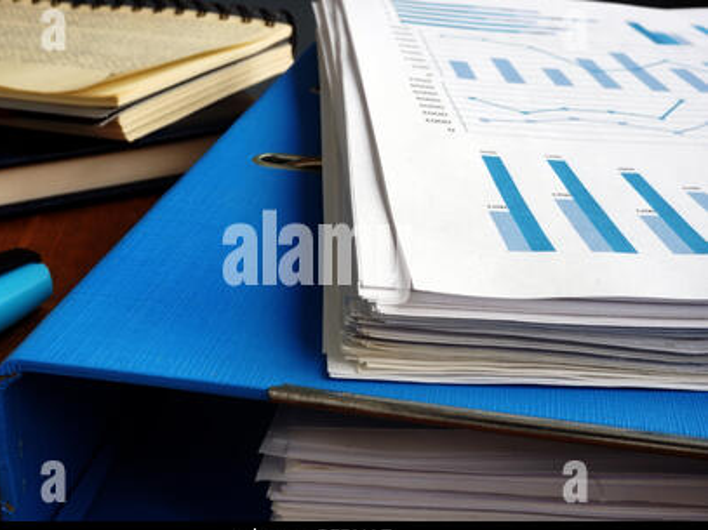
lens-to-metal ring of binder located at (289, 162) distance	0.501 metres
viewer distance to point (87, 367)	0.343 metres
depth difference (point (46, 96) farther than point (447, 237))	0.155 metres
